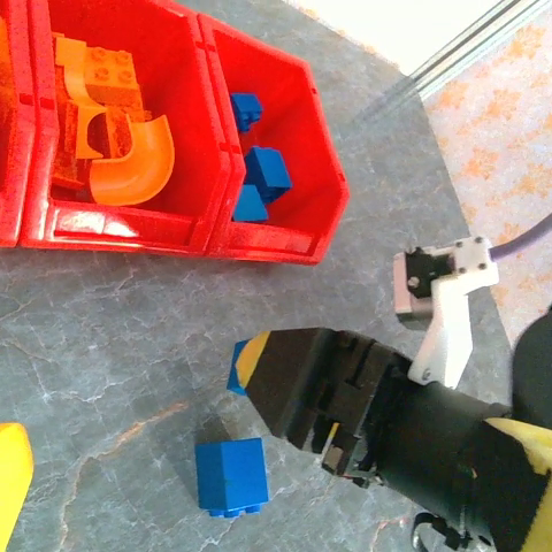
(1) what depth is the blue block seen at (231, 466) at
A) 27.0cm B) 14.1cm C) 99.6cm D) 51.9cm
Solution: A) 27.0cm
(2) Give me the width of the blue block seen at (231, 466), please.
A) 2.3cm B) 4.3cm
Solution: B) 4.3cm
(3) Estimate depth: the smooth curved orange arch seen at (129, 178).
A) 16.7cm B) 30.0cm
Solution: B) 30.0cm
